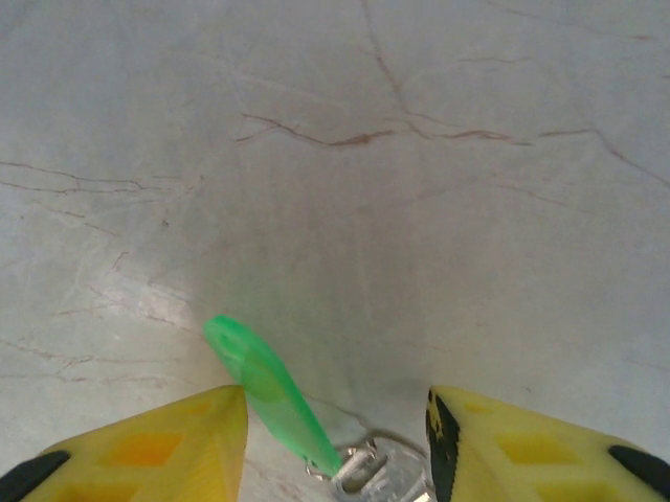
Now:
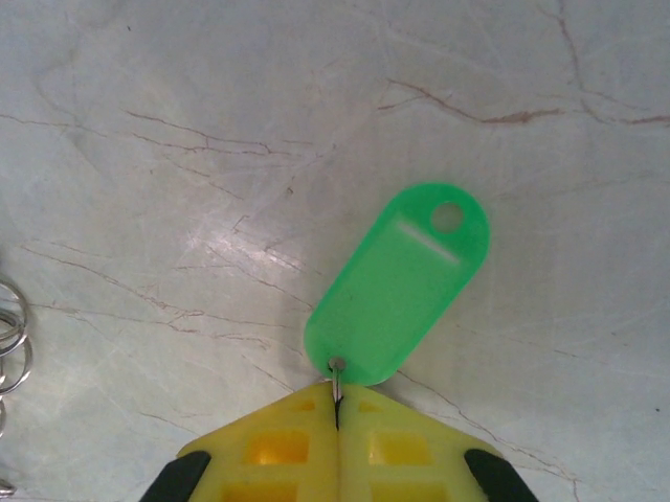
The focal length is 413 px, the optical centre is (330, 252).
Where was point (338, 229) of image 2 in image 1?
[216, 256]
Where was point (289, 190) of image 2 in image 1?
[164, 223]
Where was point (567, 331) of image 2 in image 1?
[439, 327]
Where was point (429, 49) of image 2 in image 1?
[273, 86]
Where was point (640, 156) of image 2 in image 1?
[464, 165]
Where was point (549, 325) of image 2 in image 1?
[422, 324]
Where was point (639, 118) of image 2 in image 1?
[455, 133]
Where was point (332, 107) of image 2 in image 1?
[194, 142]
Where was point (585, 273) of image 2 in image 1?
[443, 271]
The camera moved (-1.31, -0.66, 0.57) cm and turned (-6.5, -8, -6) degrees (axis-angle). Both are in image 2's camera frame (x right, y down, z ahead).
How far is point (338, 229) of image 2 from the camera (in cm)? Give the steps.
In image 1: (216, 256)
Lens distortion: small
Corrected for the turn = (216, 256) rotated by (6.5, 8, 6) degrees = (278, 201)
Disparity in x = 278 - 338 = -60 px
Pixels from centre = 278 - 330 = -52 px
Depth = (focal length * move right - pixels from centre * move ahead) / disparity = (413 * (-1.31) - (-52) * 0.57) / (-60) = (-541.03 - (-29.64)) / (-60) = -511.39 / (-60) = 8.5 cm
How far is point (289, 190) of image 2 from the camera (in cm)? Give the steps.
In image 1: (164, 223)
Lens distortion: small
Corrected for the turn = (164, 223) rotated by (6.5, 8, 6) degrees = (232, 164)
Disparity in x = 232 - 289 = -57 px
Pixels from centre = 232 - 330 = -98 px
Depth = (focal length * move right - pixels from centre * move ahead) / disparity = (413 * (-1.31) - (-98) * 0.57) / (-57) = (-541.03 - (-55.86)) / (-57) = -485.17 / (-57) = 8.5 cm
